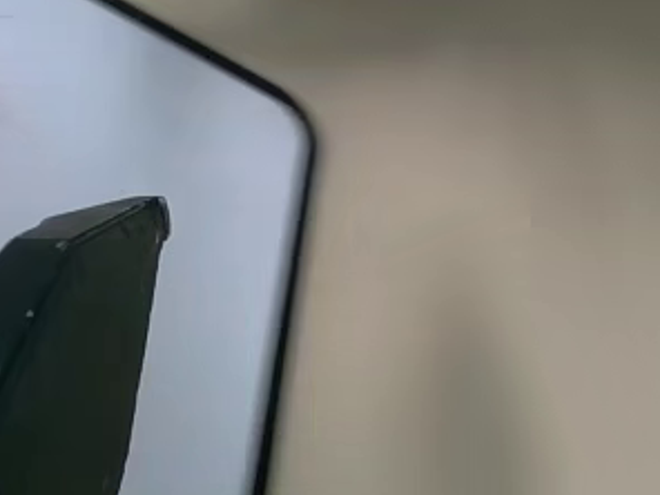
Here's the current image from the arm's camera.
In this image, the surface at (333, 101) is behind the surface at (99, 353) by roughly 150mm.
The surface at (493, 473) appears at a camera distance of 176mm.
Seen from the camera, the surface at (491, 360) lies at a depth of 189mm.
The z-distance from the camera to the surface at (340, 112) is 231mm.
Depth-wise, of the surface at (88, 398) and the surface at (384, 420), the nearer is the surface at (88, 398).
Measured point to point, the surface at (340, 112) and the surface at (384, 420) are 86mm apart.
Measured in 3D, the distance from the surface at (99, 353) to the surface at (88, 398) is 5mm.
